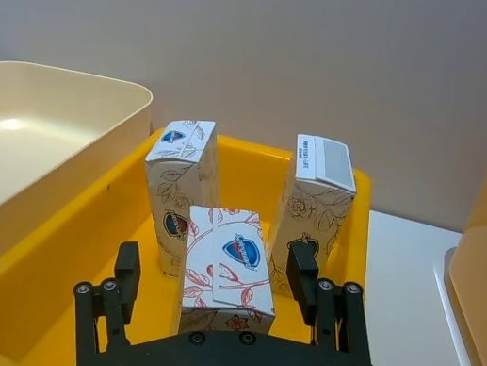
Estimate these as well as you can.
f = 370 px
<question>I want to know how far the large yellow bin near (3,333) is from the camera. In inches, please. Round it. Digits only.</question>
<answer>8</answer>
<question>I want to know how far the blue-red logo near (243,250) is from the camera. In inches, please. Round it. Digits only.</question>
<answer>6</answer>
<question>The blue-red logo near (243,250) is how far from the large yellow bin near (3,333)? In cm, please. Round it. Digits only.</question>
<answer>14</answer>
